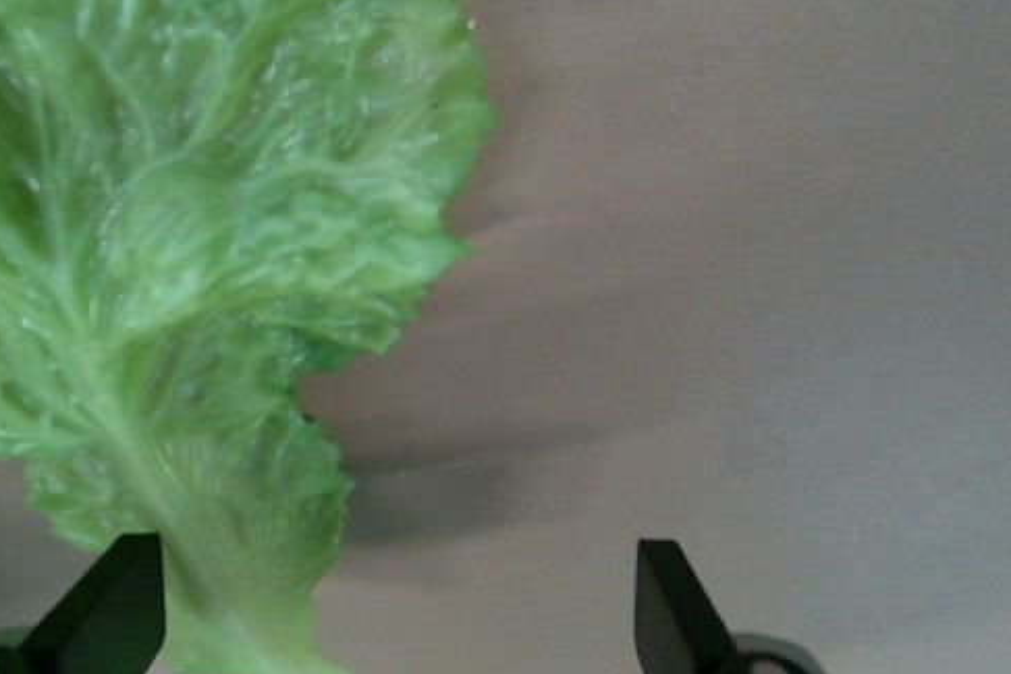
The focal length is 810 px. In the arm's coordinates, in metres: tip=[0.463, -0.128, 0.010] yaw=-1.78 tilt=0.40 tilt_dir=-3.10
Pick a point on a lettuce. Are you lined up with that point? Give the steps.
Lettuce: at (144, 117)
Spot straight below the gripper: (401, 493)
Gap right in the image ≈ -0.033 m
Gap up in the image ≈ 0.095 m
Image right, in the arm's axes = (cos(yaw), sin(yaw)) = (cos(-1.78), sin(-1.78)) = (-0.208, -0.978)
Image up, in the arm's axes = (-sin(yaw), cos(yaw)) = (0.978, -0.208)
Move = gap right * image right + gap up * image up = -0.033 * (-0.208, -0.978) + 0.095 * (0.978, -0.208) = (0.100, 0.013) m
Target = tip + move = (0.463, -0.128) + (0.100, 0.013) = (0.563, -0.115) m
Distance to move = sqrt(0.100^2 + 0.013^2) = 0.101 m
Lined up (within 0.02 m)? 0.101 >= 0.02, so no
